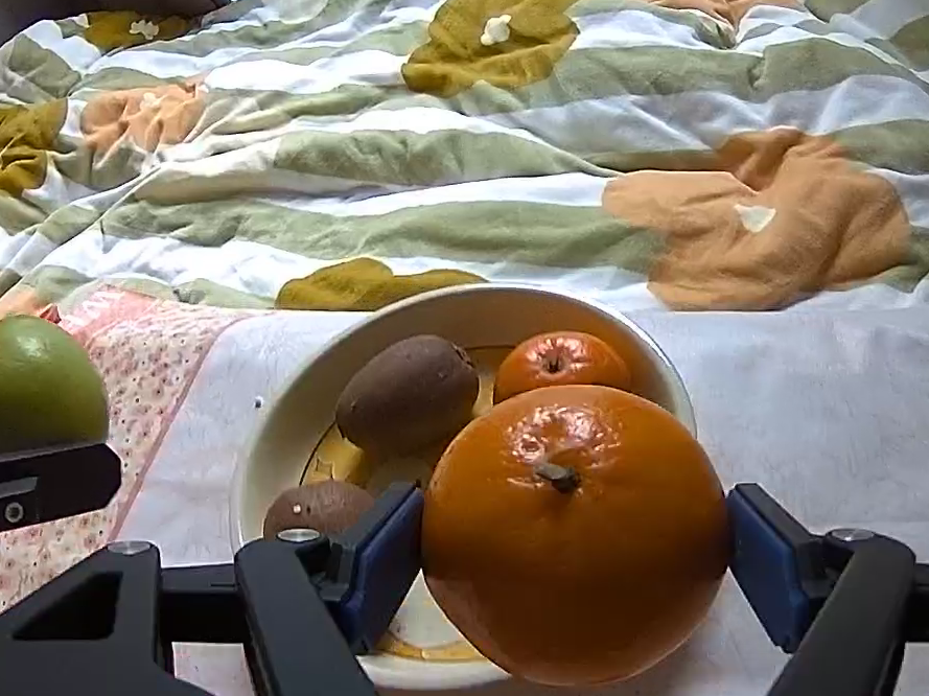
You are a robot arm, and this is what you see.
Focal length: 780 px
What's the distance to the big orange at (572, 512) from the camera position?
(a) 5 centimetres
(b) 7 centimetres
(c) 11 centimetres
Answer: c
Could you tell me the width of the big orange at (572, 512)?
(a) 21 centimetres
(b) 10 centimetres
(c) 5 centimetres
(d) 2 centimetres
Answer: c
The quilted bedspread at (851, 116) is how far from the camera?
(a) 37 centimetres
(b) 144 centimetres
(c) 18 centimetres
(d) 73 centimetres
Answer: d
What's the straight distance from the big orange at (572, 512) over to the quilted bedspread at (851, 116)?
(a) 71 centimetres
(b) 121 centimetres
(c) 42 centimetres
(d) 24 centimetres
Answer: a
